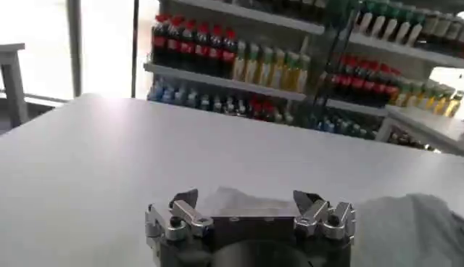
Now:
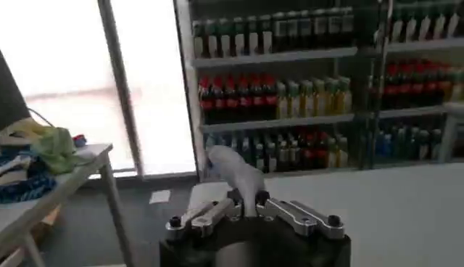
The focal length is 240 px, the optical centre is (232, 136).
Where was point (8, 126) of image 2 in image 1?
out of view
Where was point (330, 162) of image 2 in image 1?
hidden
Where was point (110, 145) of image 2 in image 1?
[21, 45]
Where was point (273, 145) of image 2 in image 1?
[220, 105]
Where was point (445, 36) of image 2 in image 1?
[405, 43]
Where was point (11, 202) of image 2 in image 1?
out of view
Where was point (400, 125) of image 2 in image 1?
[344, 119]
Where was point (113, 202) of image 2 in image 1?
[15, 113]
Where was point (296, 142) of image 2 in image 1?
[243, 108]
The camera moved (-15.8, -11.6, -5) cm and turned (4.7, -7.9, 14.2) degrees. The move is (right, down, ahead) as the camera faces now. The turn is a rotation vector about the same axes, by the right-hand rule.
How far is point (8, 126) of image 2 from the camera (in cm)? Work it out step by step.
Match in image 1: out of view, so can't triangulate
Depth ~ 85.1 cm
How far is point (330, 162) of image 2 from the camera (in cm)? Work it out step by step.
Match in image 1: hidden, so can't triangulate
Depth ~ 144.0 cm
